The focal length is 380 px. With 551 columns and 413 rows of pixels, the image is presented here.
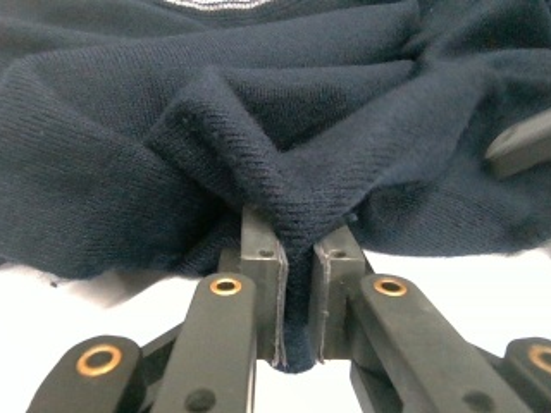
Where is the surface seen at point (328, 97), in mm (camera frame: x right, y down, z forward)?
(18, -37, 129)

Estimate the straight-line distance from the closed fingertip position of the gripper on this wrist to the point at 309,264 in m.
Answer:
0.028

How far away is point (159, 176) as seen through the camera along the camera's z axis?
9.7 cm

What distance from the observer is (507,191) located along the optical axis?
0.161 m

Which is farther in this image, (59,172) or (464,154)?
(464,154)

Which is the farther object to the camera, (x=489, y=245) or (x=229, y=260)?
(x=489, y=245)

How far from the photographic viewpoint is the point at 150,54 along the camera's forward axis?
11.2 cm

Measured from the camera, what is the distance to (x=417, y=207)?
0.429ft

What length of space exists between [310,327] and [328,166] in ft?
0.132

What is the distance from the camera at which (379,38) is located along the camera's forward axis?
18.3 centimetres

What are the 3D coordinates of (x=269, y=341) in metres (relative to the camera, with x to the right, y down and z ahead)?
(-0.001, 0.030, 0.083)

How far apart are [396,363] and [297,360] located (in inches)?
1.62

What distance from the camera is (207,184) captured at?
0.100 meters

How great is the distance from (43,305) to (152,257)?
0.042m

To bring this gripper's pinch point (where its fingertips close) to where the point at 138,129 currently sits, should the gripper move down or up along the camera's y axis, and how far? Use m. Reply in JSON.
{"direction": "up", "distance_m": 0.029}

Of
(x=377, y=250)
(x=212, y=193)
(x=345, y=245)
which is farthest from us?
(x=377, y=250)

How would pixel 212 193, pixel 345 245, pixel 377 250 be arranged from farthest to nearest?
pixel 377 250 → pixel 212 193 → pixel 345 245

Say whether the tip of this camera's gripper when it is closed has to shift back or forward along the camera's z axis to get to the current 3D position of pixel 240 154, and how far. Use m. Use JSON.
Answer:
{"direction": "back", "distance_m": 0.022}

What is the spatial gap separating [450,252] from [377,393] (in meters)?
0.093

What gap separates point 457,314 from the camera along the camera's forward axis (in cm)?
14.4

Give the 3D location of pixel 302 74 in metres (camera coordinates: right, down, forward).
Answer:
(0.009, -0.045, 0.129)

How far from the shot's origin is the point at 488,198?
150 millimetres

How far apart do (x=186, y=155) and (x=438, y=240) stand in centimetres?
9.6

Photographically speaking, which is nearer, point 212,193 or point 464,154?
point 212,193

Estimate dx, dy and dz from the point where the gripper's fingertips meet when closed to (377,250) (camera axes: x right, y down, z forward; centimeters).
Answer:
(3.5, 0.8, 2.3)

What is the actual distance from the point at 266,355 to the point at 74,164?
66 mm

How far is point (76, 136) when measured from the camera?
0.089 m
